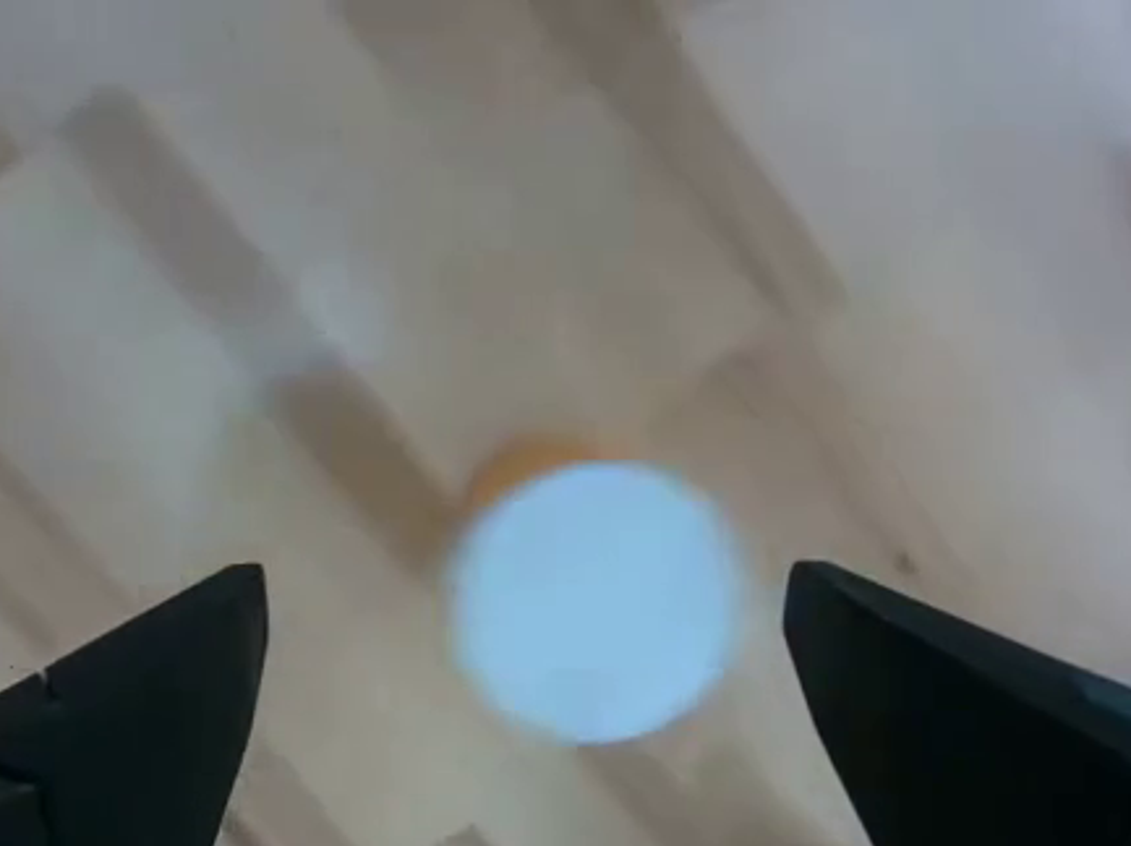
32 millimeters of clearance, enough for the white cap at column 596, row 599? no
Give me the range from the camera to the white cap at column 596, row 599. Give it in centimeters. 13.4 centimeters
